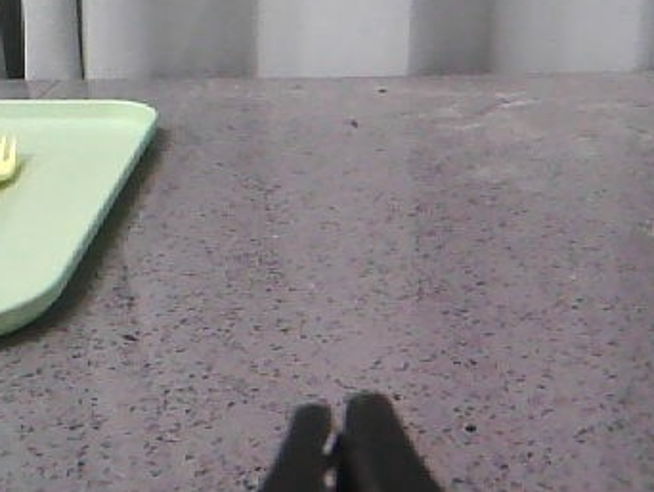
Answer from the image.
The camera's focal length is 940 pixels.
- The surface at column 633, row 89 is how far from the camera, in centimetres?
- 61.7 cm
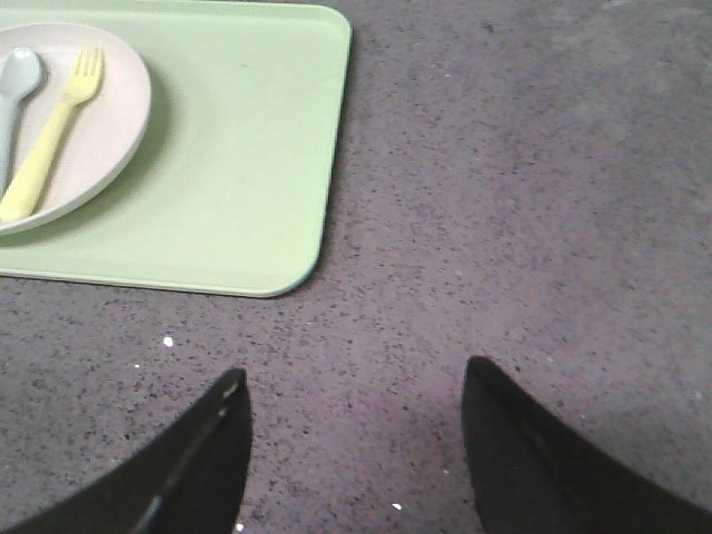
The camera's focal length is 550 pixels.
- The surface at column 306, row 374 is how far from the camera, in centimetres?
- 31.0 cm
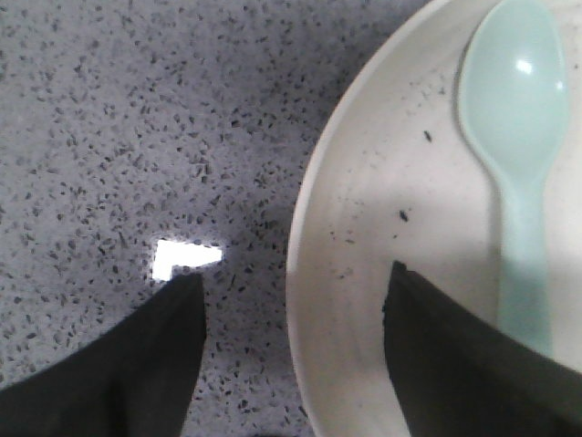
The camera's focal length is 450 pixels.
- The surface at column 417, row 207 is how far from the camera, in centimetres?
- 15.0 cm
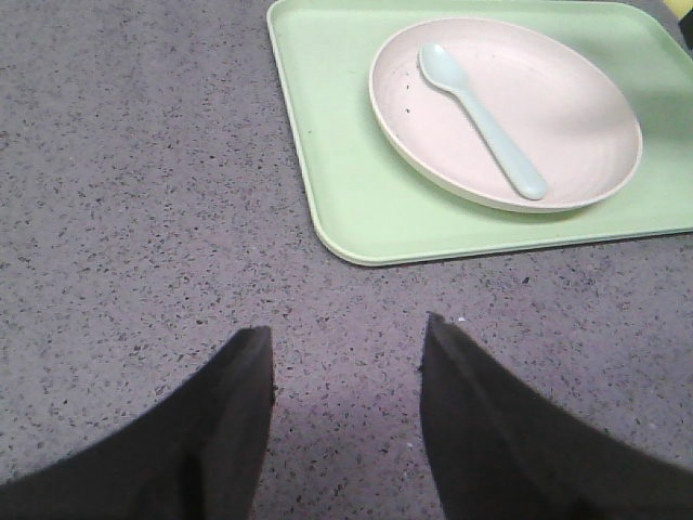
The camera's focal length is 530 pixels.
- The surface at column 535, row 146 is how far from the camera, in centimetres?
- 39.1 cm
